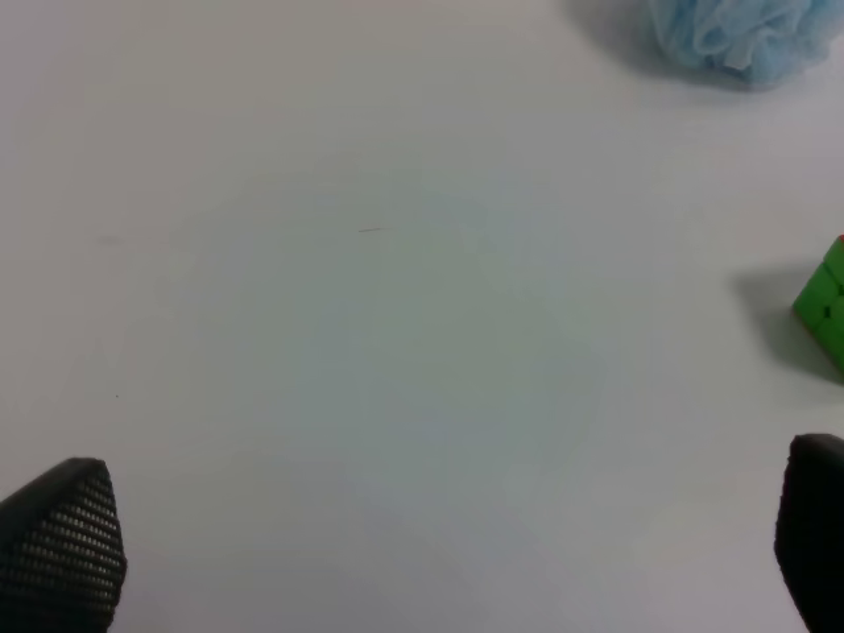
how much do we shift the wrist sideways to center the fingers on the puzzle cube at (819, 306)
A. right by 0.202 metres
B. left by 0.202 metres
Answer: A
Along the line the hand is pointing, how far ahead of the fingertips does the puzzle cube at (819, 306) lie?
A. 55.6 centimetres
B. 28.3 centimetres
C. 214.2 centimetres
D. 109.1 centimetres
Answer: B
